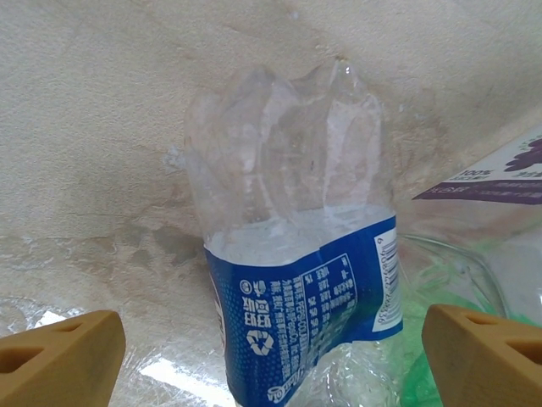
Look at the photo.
Input: Locate the blue label at (284, 314) first; is the purple grape label at (506, 177) on its left or right side in the image? Format: JSON
Output: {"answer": "right"}
Input: If the blue-capped bottle stays put, which way does the purple grape label at (506, 177) go to reach it, right or left? Format: JSON
Output: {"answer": "left"}
Input: which way does the blue-capped bottle move in the image to get to the purple grape label at (506, 177), up or down? Format: JSON
Output: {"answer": "up"}
Input: To land on the blue label at (284, 314), should the purple grape label at (506, 177) move up or down on screen? Format: JSON
Output: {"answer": "down"}
